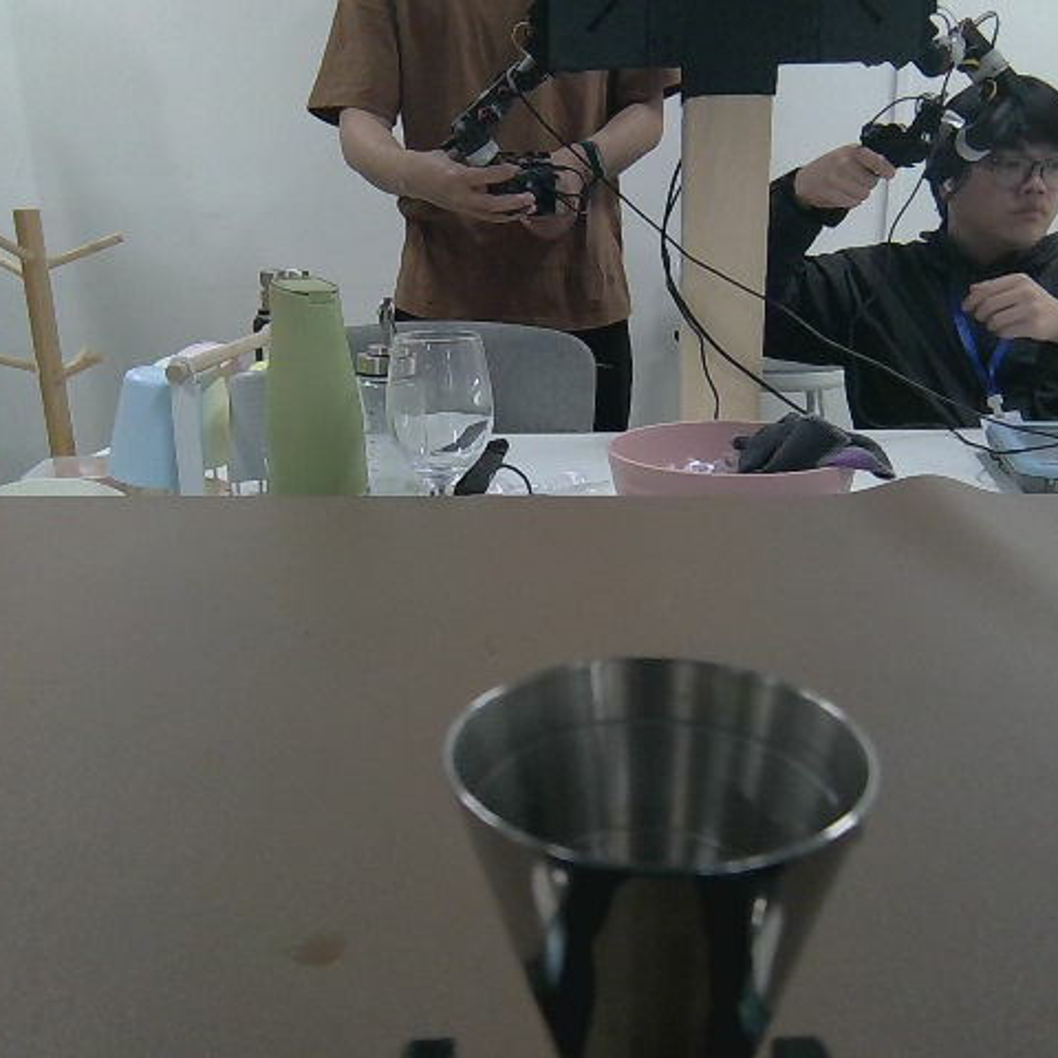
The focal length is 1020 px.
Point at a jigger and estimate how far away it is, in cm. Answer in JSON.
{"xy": [666, 810], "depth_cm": 13.8}
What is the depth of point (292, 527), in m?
0.59
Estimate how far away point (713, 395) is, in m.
1.22
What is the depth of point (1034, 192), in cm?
138.2
